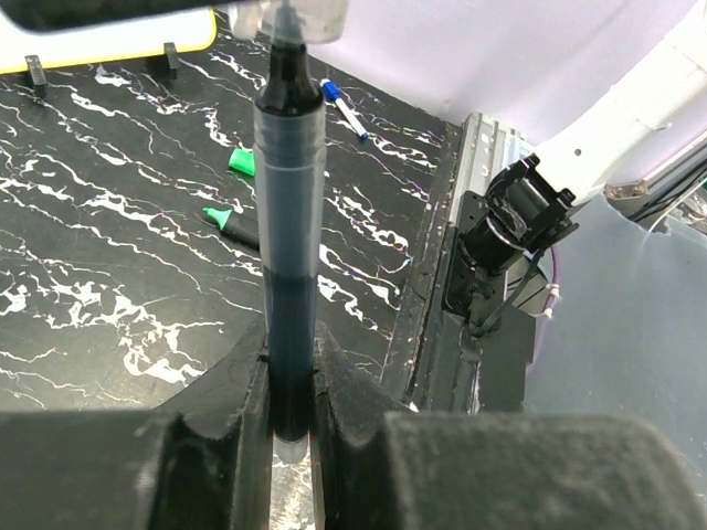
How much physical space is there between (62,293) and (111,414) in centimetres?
41.6

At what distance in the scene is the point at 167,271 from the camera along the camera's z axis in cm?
43.0

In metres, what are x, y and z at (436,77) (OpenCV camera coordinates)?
(0.125, -0.285, 0.747)

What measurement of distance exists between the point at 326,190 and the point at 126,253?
242 millimetres

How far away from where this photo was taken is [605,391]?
0.566 metres

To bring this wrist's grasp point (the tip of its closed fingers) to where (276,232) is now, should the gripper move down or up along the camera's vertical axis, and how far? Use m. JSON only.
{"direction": "up", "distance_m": 0.025}

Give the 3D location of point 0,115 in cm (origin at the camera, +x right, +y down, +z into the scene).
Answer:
(-36.1, -15.4, 44.8)

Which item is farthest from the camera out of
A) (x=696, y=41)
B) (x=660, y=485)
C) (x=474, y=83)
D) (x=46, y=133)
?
(x=474, y=83)

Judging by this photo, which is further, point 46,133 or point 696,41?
point 46,133

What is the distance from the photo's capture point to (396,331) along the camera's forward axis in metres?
0.497

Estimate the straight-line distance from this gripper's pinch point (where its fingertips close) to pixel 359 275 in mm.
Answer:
370

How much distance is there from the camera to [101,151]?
472mm

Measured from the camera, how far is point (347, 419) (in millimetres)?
74

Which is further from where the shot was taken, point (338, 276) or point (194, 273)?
point (338, 276)

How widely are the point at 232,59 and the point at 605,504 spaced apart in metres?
0.696

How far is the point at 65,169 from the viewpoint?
0.444m

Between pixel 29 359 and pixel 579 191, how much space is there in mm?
503

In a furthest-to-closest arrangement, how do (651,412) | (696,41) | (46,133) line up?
(651,412), (46,133), (696,41)

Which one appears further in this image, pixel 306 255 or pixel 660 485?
pixel 306 255

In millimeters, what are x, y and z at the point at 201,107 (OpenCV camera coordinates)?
(-185, -191, 564)

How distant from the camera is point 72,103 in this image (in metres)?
0.491

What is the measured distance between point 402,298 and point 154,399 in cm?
27.4

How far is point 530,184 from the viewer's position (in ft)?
1.621

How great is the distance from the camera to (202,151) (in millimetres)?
526

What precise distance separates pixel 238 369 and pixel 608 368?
592 millimetres

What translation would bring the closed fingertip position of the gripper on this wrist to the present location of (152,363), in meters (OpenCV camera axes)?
(-0.147, 0.063, 0.231)

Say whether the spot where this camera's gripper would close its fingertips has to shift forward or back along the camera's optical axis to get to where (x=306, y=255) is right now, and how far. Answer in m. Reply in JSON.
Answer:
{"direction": "back", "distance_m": 0.059}
